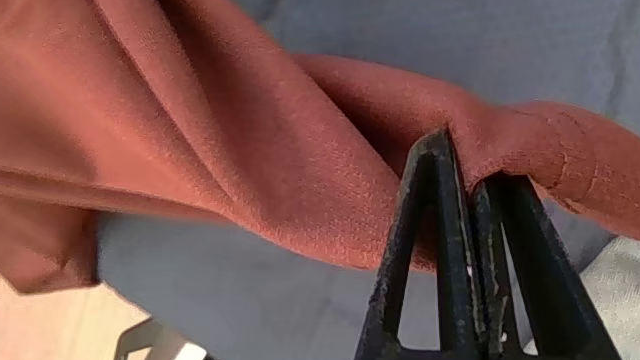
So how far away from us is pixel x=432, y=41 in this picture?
34.2 centimeters.

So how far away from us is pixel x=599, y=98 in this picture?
31.3 centimeters.

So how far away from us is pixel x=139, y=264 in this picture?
42.8 centimeters.

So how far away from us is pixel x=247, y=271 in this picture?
39.0 centimeters.

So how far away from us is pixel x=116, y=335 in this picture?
127.7 centimeters.

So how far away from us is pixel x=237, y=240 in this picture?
38.9 centimeters.

